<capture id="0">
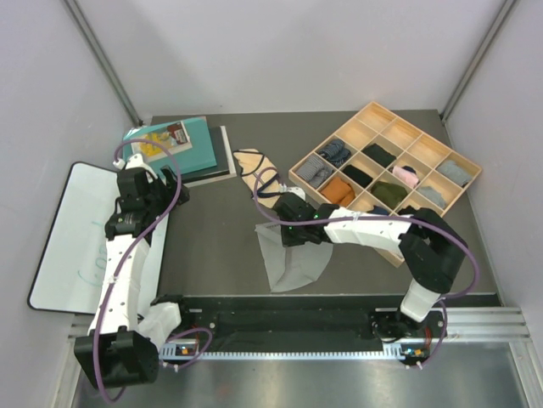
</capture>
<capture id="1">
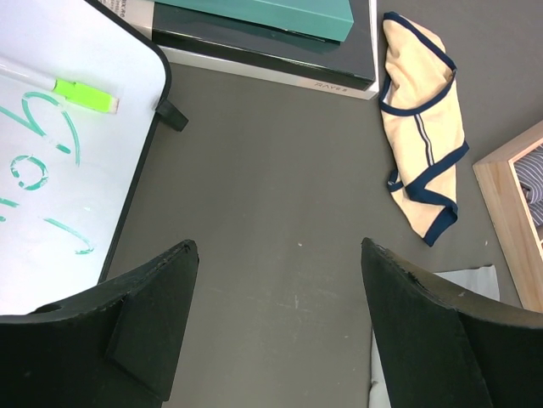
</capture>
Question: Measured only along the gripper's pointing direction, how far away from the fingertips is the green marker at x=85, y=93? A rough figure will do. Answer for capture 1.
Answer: 11 cm

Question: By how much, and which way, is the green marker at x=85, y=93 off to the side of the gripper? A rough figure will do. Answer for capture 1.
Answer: left: 13 cm

